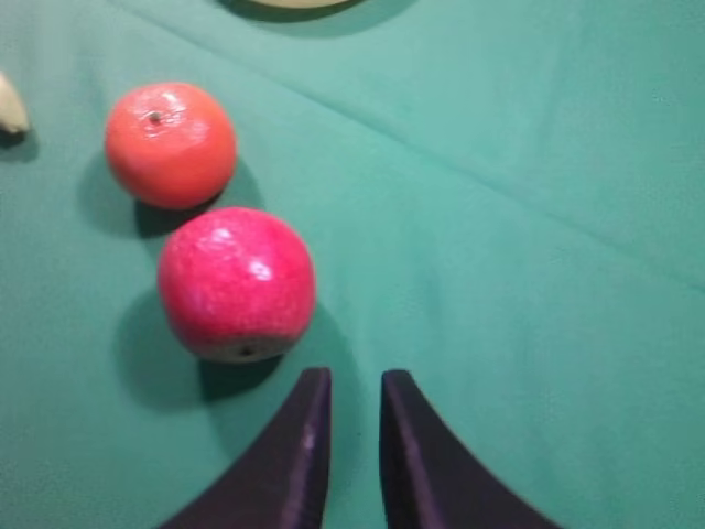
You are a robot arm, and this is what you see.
In this picture, how far from the camera is the surface at column 484, row 274 in inches? 12.6
Let me know the depth of the surface at column 196, row 110. I need it in inches. 12.2
What distance separates the apple @ column 236, row 283 from the camera in inches? 9.7
Quick one: how much further out is the surface at column 510, row 137 than the surface at column 556, row 417 in inches? 2.6
i need the depth for the surface at column 267, row 436
I need it in inches. 3.5
